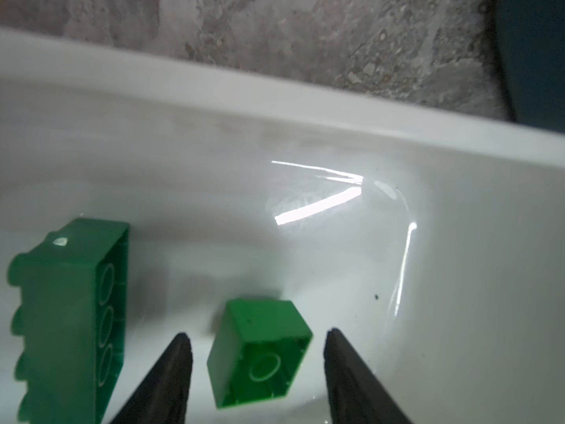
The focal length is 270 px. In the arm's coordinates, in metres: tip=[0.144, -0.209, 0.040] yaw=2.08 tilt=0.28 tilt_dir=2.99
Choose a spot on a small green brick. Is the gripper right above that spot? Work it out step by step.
Small green brick: pixel (259, 354)
Where the gripper would land: (252, 338)
Error right in the picture ≈ 0.002 m
Error up in the picture ≈ -0.005 m
Picture right, in the arm's axes = (cos(yaw), sin(yaw)) = (cos(2.08), sin(2.08)) = (-0.487, 0.873)
Picture up, in the arm's axes = (-sin(yaw), cos(yaw)) = (-0.873, -0.487)
Move = error right × picture right + error up × picture up = 0.002 × (-0.487, 0.873) + (-0.005) × (-0.873, -0.487) = (0.003, 0.004) m
Target = tip + move = (0.144, -0.209) + (0.003, 0.004) = (0.147, -0.205) m
Distance to move = √(0.003² + 0.004²) = 0.005 m
Lined up (within 0.02 m)? 0.005 < 0.02, so yes
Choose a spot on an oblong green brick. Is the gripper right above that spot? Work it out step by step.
Oblong green brick: pixel (70, 311)
Where the gripper would land: (252, 338)
Error right in the picture ≈ -0.054 m
Error up in the picture ≈ 0.024 m
Picture right, in the arm's axes = (cos(yaw), sin(yaw)) = (cos(2.08), sin(2.08)) = (-0.487, 0.873)
Picture up, in the arm's axes = (-sin(yaw), cos(yaw)) = (-0.873, -0.487)
Move = error right × picture right + error up × picture up = -0.054 × (-0.487, 0.873) + 0.024 × (-0.873, -0.487) = (0.005, -0.059) m
Target = tip + move = (0.144, -0.209) + (0.005, -0.059) = (0.149, -0.268) m
Distance to move = √(0.005² + (-0.059)²) = 0.059 m
Lined up (within 0.02 m)? 0.059 ≥ 0.02, so no
